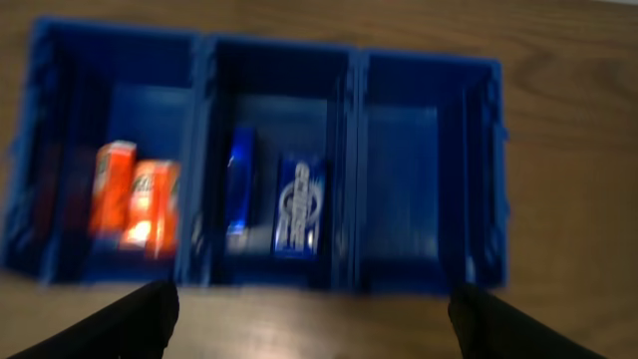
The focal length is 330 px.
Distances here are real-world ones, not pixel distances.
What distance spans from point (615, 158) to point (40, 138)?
1.558ft

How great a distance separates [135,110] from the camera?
27.0cm

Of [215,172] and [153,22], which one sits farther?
[153,22]

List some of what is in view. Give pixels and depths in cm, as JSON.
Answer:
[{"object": "blue tray", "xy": [270, 43], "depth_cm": 21.0}, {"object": "orange candies", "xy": [138, 194], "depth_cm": 24.1}]

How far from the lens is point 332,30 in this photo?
30.5 centimetres

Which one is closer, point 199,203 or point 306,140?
point 199,203

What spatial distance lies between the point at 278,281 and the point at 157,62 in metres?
0.180

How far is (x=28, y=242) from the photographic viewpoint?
188 millimetres

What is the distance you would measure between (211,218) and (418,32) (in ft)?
0.848

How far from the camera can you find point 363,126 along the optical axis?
0.209 meters

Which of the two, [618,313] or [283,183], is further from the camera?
[618,313]

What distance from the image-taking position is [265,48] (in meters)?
0.211

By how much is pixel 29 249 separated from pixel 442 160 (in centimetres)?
30.1

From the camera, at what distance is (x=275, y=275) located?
9.55 inches

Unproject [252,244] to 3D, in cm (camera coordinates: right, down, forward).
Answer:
(-5.3, 5.1, 26.7)

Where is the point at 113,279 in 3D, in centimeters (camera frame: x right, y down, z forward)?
(-14.2, 6.8, 22.6)

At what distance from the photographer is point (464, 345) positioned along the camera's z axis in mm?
92

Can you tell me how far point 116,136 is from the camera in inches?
10.48
